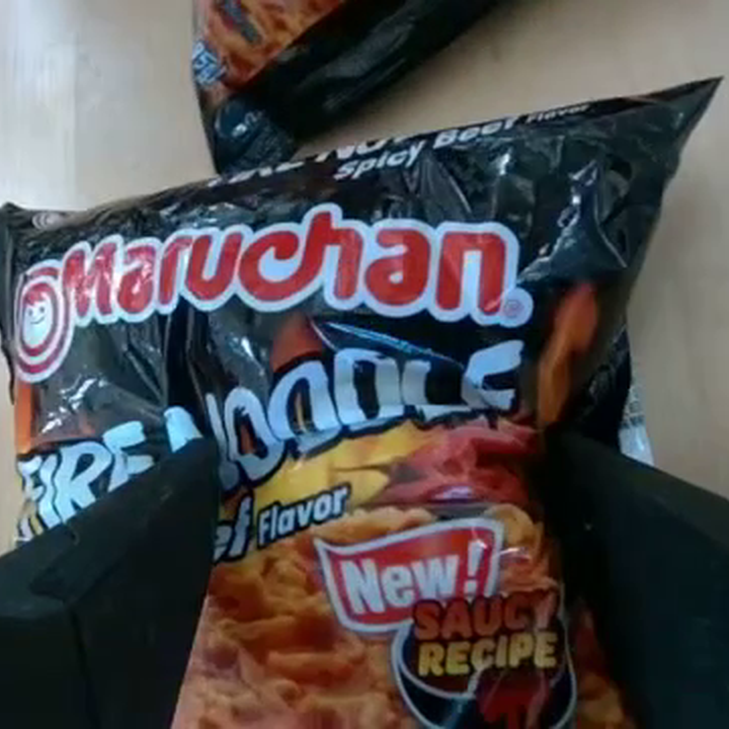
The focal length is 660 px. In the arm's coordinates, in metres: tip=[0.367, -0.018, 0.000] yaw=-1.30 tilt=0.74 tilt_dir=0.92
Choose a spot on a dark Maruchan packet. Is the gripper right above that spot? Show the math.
Dark Maruchan packet: at (343, 385)
Going straight down, the gripper lands at: (384, 477)
Gap right in the image ≈ 0.005 m, ignoring height (the point only appears left of the landing spot because of the viewpoint)
Gap up in the image ≈ 0.011 m
Image right, in the arm's axes = (cos(yaw), sin(yaw)) = (cos(-1.30), sin(-1.30)) = (0.267, -0.964)
Image up, in the arm's axes = (-sin(yaw), cos(yaw)) = (0.964, 0.267)
Move = gap right · image right + gap up · image up = 0.005 · (0.267, -0.964) + 0.011 · (0.964, 0.267) = (0.012, -0.002) m
Target = tip + move = (0.367, -0.018) + (0.012, -0.002) = (0.379, -0.020) m
Length of the move = √(0.012² + (-0.002)²) = 0.012 m
Lined up (within 0.02 m)? 0.012 < 0.02, so yes
